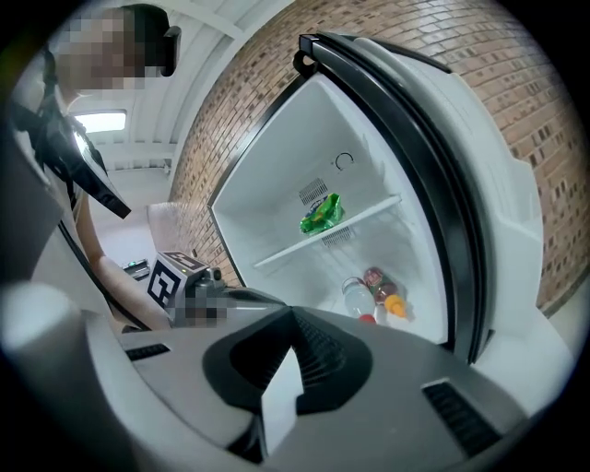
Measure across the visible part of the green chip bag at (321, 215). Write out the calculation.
Physical size ≈ 8.4 cm
Opposite edges: (300, 229), (340, 204)
Size in pixels = √((340 - 300)² + (229 - 204)²) = 47 px
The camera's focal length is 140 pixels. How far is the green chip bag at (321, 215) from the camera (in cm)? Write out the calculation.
Distance from the camera = focal length × physical size / size in pixels = 140 × 8.4 / 47 = 25.0 cm
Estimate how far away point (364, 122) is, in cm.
11.4
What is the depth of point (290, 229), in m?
0.46
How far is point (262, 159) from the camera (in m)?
0.25
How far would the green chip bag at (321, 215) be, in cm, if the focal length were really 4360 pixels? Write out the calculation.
Distance from the camera = focal length × physical size / size in pixels = 4360 × 8.4 / 47 = 779.2 cm
